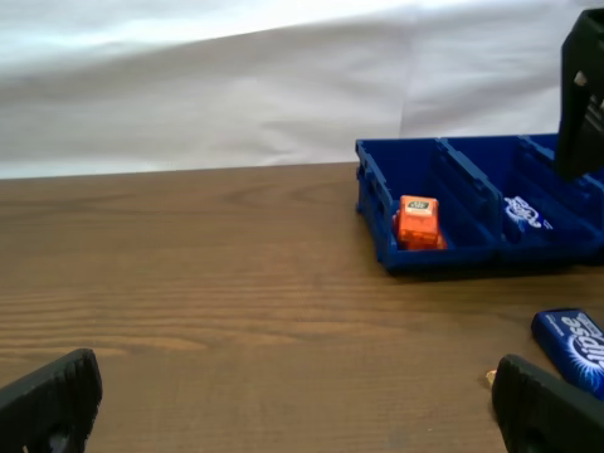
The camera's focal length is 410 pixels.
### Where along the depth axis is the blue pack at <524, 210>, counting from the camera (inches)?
17.2 in.

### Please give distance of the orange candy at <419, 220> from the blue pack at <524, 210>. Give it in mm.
130 mm.

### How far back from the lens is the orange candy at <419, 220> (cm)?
39.3 cm.

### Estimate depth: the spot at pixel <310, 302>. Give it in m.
0.363 m.

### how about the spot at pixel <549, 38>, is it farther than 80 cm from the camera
No.

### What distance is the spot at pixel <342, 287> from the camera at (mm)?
381 mm.

